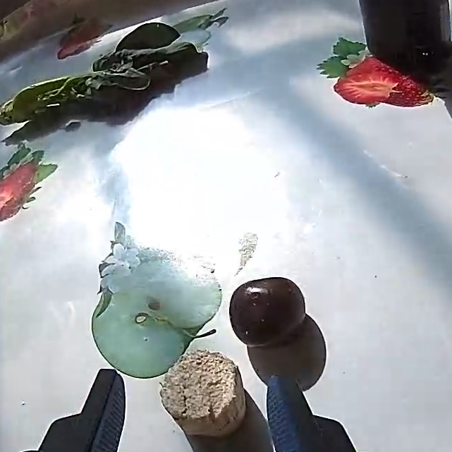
[request] Turn this photo 90° to the right: does the rough beige chunk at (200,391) end up above or below the dark cup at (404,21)?
[reply] Above
[request] Using screen coordinates where y increases downward, is the dy needed to move a cursor from the dark cup to the rough beige chunk positive or negative?
[reply] Positive
[request] To separate the rough beige chunk from the dark cup by inserting the gripper between them, on which side of the rough beige chunk does it enter in the image, right or left?
[reply] Right
